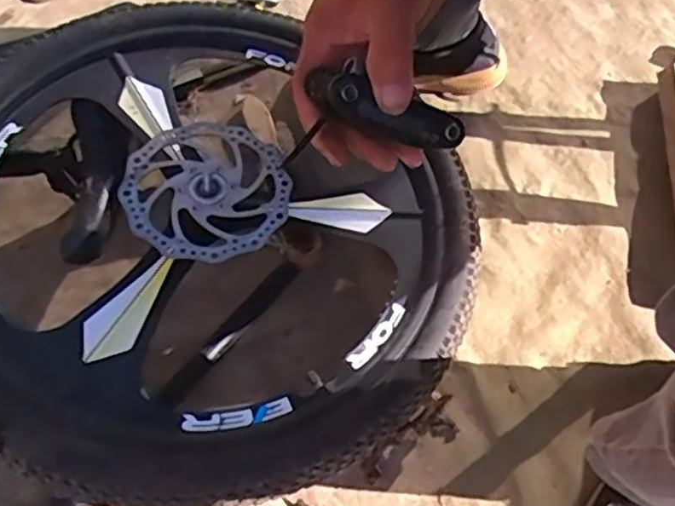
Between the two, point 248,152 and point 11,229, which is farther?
point 11,229

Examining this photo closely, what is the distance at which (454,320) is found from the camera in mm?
628

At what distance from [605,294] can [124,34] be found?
58.8cm

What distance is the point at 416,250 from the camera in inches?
26.71

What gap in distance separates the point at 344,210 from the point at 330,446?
0.24m

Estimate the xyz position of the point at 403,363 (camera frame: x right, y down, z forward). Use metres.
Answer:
(0.060, 0.098, 0.603)

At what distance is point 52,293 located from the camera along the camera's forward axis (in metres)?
0.80

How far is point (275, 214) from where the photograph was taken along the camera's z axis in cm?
63.1

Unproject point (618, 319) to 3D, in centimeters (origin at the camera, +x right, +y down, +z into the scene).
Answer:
(29.6, 6.9, 69.5)

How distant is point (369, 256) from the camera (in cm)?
75.9

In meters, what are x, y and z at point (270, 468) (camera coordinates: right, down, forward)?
(-0.052, 0.169, 0.543)

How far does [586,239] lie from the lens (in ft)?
2.39

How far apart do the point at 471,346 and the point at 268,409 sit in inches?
9.33

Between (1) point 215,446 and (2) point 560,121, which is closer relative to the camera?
(1) point 215,446

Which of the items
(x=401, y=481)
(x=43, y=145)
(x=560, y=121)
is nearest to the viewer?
(x=401, y=481)

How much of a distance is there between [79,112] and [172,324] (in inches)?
9.70

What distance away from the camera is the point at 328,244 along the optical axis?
2.442 ft

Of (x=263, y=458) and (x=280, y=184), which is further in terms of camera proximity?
(x=280, y=184)

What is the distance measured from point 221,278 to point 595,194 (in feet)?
1.42

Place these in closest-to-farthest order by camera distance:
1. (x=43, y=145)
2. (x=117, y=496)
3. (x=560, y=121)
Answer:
(x=117, y=496), (x=560, y=121), (x=43, y=145)

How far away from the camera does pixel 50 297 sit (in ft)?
2.62

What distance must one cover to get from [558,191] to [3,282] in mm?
650

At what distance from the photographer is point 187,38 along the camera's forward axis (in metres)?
0.74
